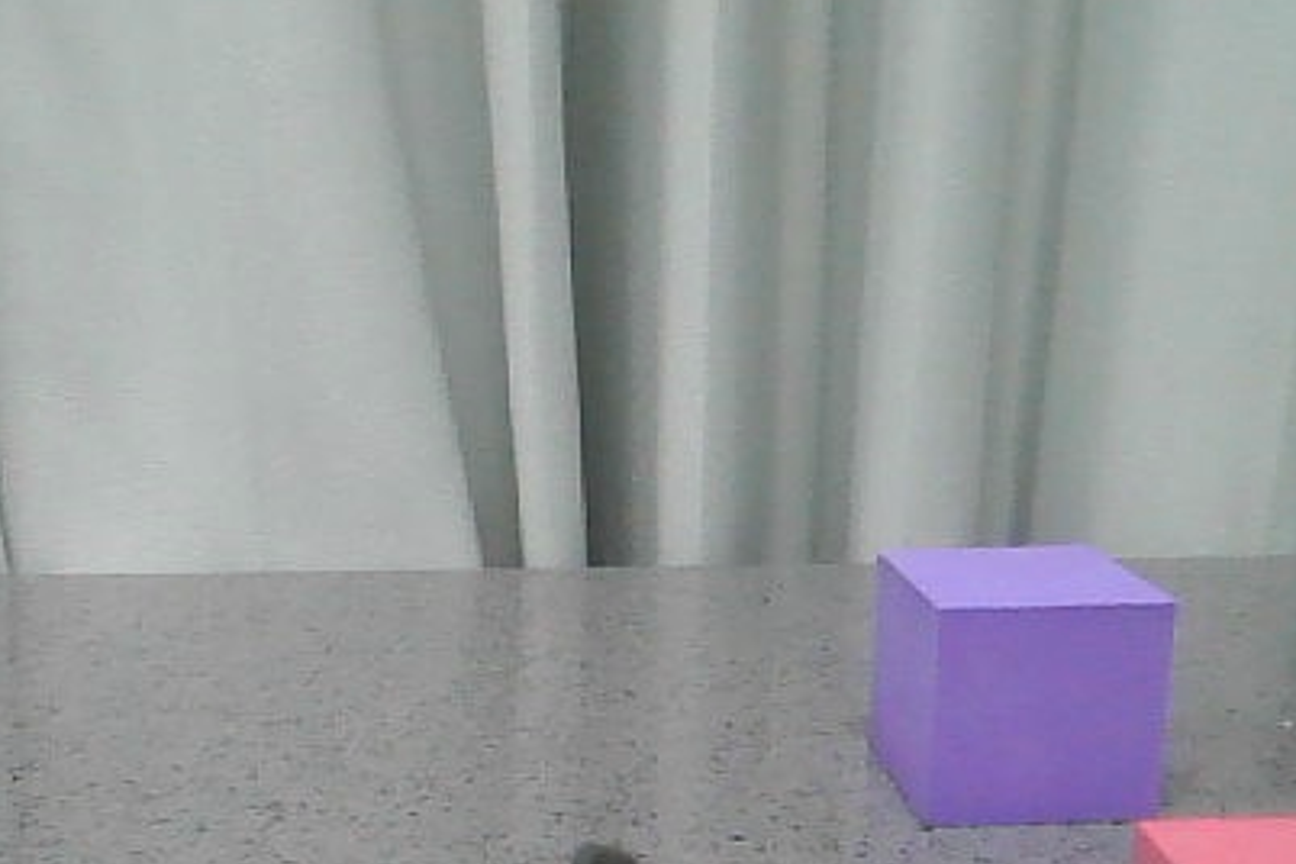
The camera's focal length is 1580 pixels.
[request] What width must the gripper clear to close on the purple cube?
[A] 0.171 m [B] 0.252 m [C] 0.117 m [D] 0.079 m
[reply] D
